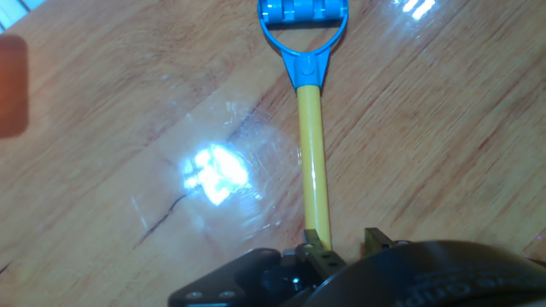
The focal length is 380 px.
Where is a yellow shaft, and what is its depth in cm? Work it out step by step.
Location: (311, 139)
Edge pixels: (302, 168), (324, 167)
Apparent size = √((324 - 302)² + (168 - 167)²) = 22 px
True size ≈ 1.8 cm
Distance = focal length × true size / apparent size = 380 × 1.8 / 22 = 31.1 cm
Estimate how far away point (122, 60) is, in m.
0.340
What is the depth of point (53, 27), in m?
0.344
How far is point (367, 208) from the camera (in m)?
0.324
